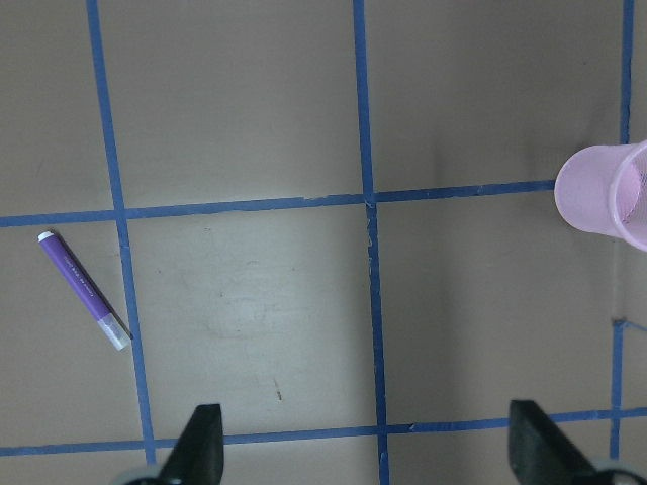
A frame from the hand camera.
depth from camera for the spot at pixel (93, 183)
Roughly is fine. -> 45 cm.
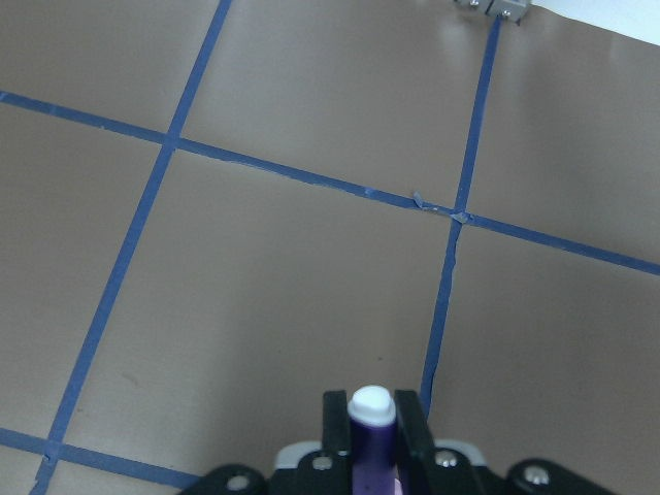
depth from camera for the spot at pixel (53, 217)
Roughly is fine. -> 37 cm.
